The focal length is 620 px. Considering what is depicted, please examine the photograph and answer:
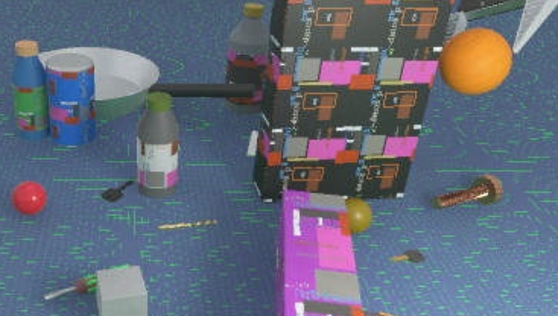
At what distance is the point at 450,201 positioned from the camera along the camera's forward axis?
2.649ft

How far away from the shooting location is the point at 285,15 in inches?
26.75

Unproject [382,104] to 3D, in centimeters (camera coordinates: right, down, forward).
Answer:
(12.0, -6.4, 76.3)

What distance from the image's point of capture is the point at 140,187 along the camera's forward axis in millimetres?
770

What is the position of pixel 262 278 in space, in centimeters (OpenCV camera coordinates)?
(-1.9, 12.9, 66.1)

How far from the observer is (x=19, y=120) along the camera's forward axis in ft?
2.790

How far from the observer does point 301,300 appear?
530 mm

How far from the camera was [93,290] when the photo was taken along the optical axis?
1.975ft

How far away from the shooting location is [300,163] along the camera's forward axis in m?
0.774

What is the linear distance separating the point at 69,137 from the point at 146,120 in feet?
0.583

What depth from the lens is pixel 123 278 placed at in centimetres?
56.8
